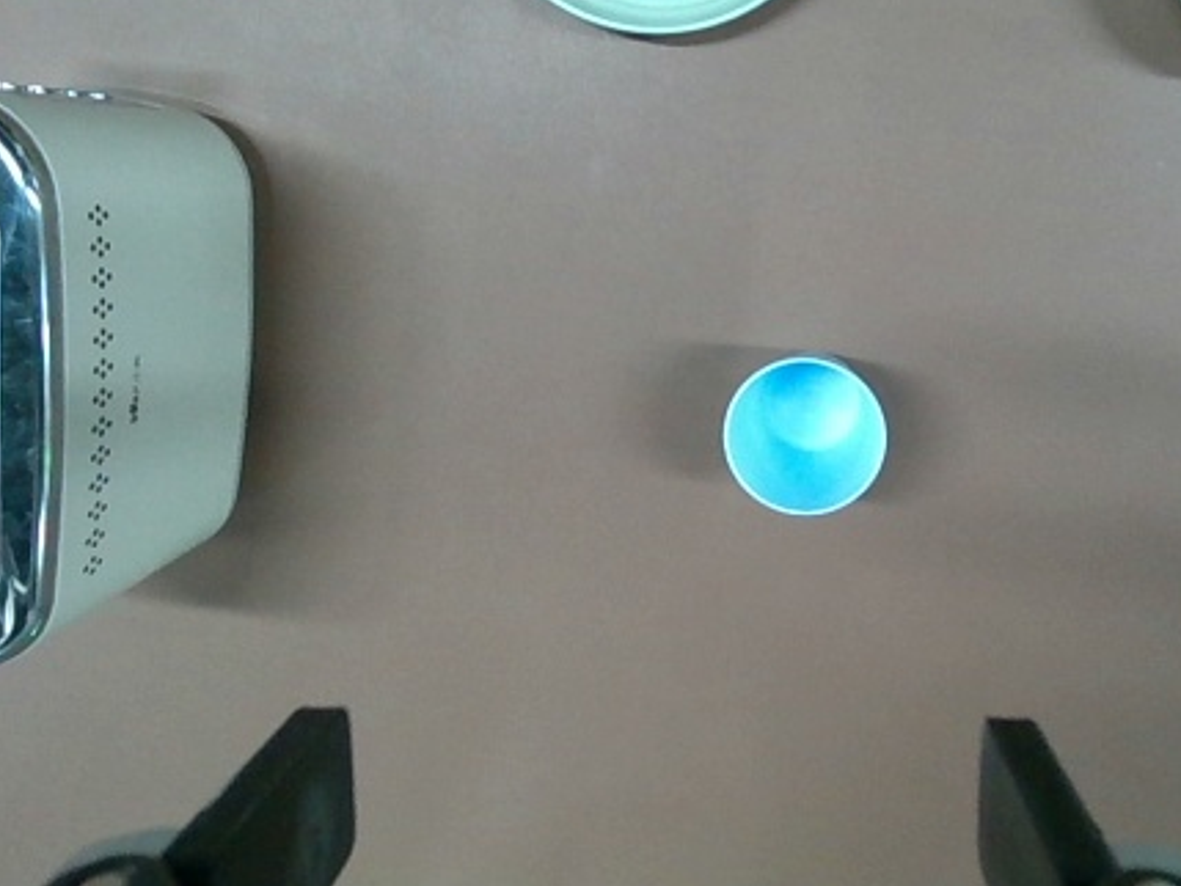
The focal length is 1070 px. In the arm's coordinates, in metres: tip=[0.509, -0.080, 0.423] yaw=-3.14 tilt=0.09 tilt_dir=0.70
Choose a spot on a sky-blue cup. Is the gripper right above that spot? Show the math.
Sky-blue cup: at (802, 430)
Going straight down, the gripper lands at: (771, 375)
Offset right in the image ≈ 0.016 m
Offset up in the image ≈ -0.033 m
Image right, in the arm's axes = (cos(yaw), sin(yaw)) = (cos(-3.14), sin(-3.14)) = (-1.000, -0.002)
Image up, in the arm's axes = (-sin(yaw), cos(yaw)) = (0.002, -1.000)
Move = offset right × image right + offset up × image up = 0.016 × (-1.000, -0.002) + (-0.033) × (0.002, -1.000) = (-0.016, 0.033) m
New position = tip + move = (0.509, -0.080) + (-0.016, 0.033) = (0.493, -0.047) m
Length of the move = √((-0.016)² + 0.033²) = 0.037 m
Lined up (within 0.02 m)? 0.037 ≥ 0.02, so no
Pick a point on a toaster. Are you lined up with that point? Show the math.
Toaster: at (50, 243)
Going straight down, the gripper lands at: (771, 375)
Offset right in the image ≈ -0.284 m
Offset up in the image ≈ 0.079 m
Image right, in the arm's axes = (cos(yaw), sin(yaw)) = (cos(-3.14), sin(-3.14)) = (-1.000, -0.002)
Image up, in the arm's axes = (-sin(yaw), cos(yaw)) = (0.002, -1.000)
Move = offset right × image right + offset up × image up = -0.284 × (-1.000, -0.002) + 0.079 × (0.002, -1.000) = (0.284, -0.078) m
New position = tip + move = (0.509, -0.080) + (0.284, -0.078) = (0.793, -0.158) m
Length of the move = √(0.284² + (-0.078)²) = 0.295 m
Lined up (within 0.02 m)? 0.295 ≥ 0.02, so no
